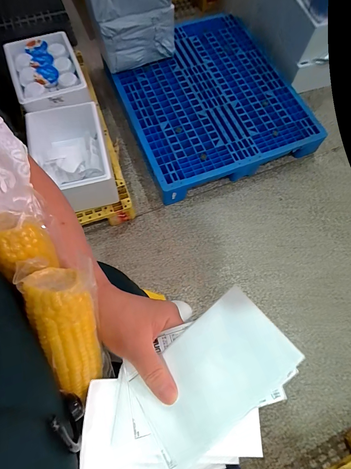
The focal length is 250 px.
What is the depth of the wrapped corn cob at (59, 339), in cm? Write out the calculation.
Edges: (28, 261), (83, 403)
Real span ≈ 11.9 cm
Span in pixels = sqrt((83 - 28)^2 + (403 - 261)^2) = 152 px
Distance from the camera = focal length * real span / span in pixels = 250 * 11.9 / 152 = 19.6 cm
